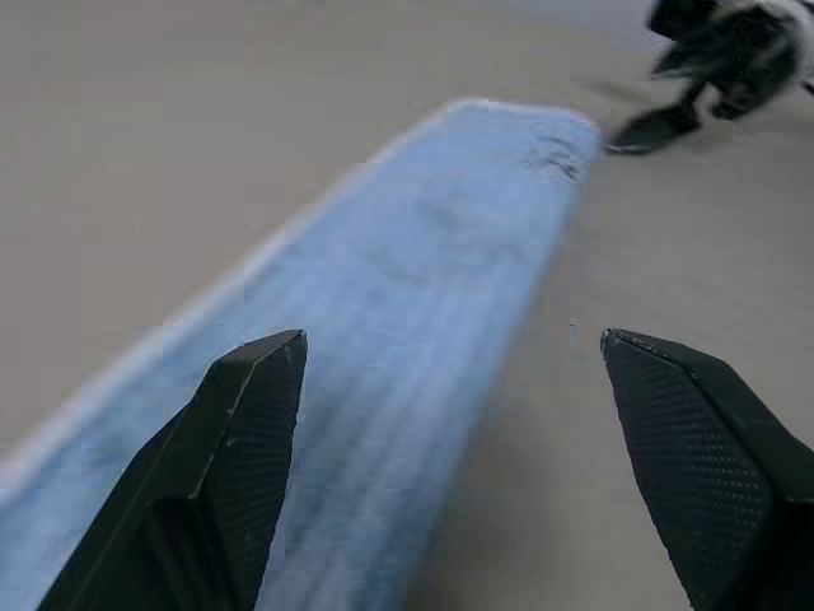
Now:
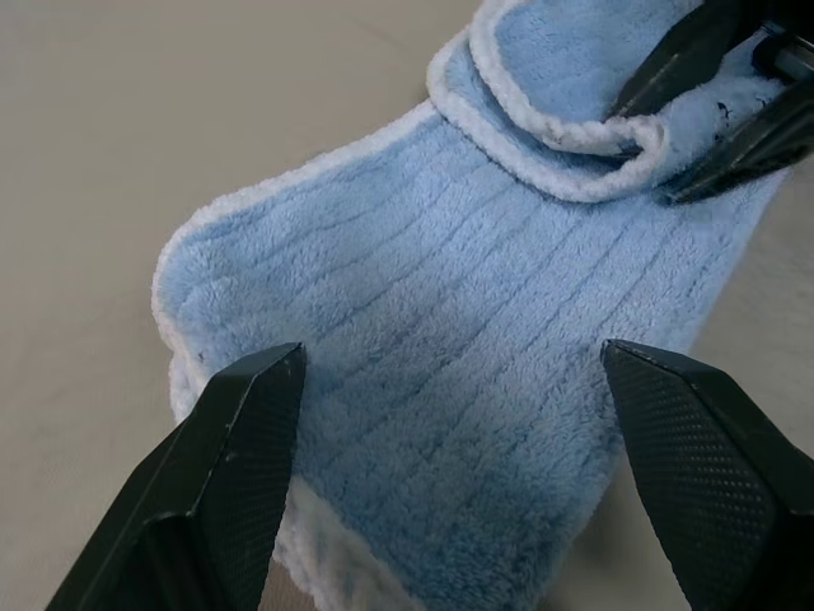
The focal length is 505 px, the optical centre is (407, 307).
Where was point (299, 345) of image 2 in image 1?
on the gripper
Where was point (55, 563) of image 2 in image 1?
out of view
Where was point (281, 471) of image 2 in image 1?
on the gripper
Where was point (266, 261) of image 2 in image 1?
hidden
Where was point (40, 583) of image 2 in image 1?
out of view
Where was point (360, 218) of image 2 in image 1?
hidden
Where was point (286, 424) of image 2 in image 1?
on the gripper
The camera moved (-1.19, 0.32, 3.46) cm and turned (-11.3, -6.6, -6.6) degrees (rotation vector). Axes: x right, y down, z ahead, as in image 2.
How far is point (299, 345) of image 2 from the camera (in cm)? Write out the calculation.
Same point in image 1: it moves with the camera, so can't triangulate
Depth ≈ 9.5 cm
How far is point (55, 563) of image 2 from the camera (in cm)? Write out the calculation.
Same point in image 1: out of view, so can't triangulate
Depth ≈ 10.1 cm
